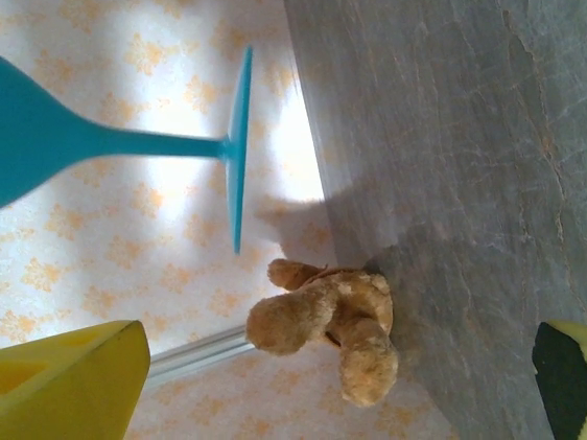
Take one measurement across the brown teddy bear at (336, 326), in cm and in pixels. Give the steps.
Actual size ≈ 14.4 cm
Opposite edges: (266, 298), (396, 351)
Size in pixels = sqrt((396 - 266)^2 + (351 - 298)^2) = 140 px
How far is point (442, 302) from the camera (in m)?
0.370
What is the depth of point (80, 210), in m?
0.629
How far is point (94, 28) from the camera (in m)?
0.574
